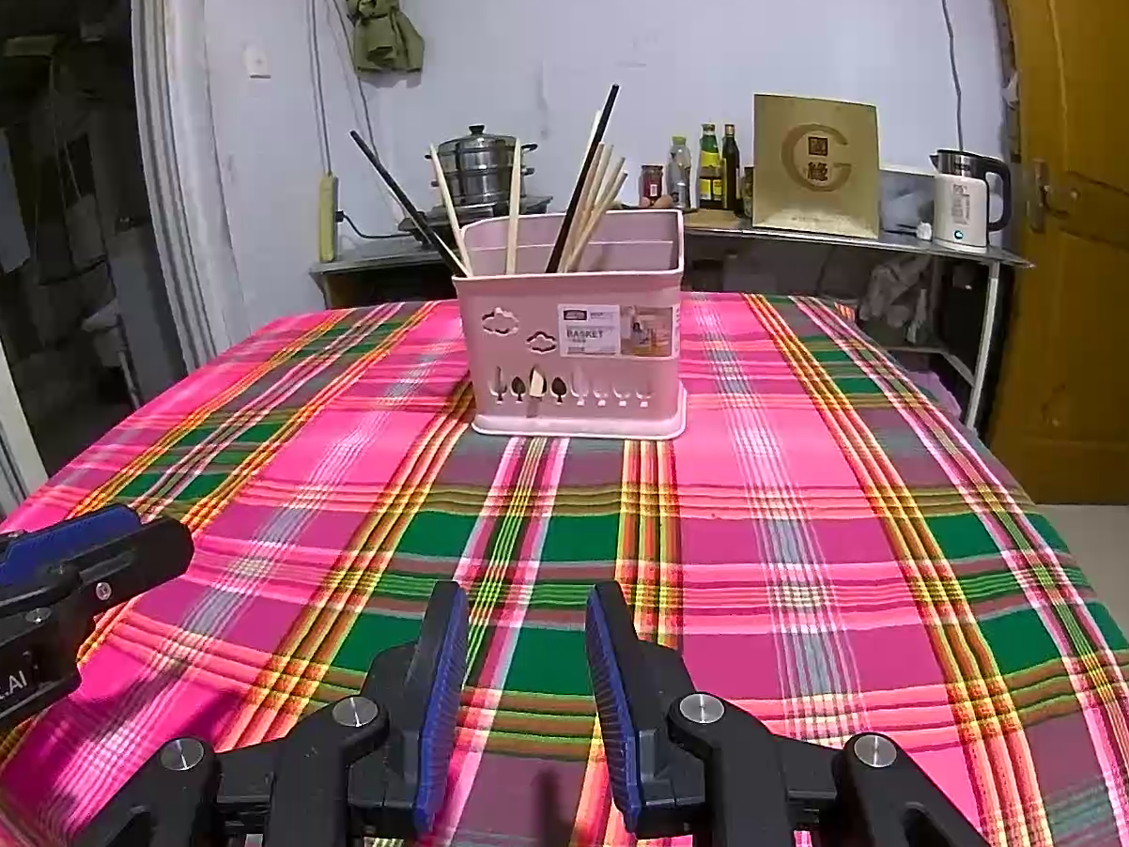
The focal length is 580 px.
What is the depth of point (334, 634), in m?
0.241
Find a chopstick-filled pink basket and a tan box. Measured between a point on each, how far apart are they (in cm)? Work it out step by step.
Chopstick-filled pink basket: at (575, 352), depth ≈ 36.0 cm
Tan box: at (815, 149), depth ≈ 100.0 cm
Difference across the image ≈ 84.1 cm
Depth difference = 100.0 - 36.0 = 64.0 cm
Distance = sqrt(difference across the image^2 + depth difference^2) = sqrt(84.1^2 + 64.0^2) = 105.7 cm
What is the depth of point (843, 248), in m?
1.384
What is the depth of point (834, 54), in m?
1.180
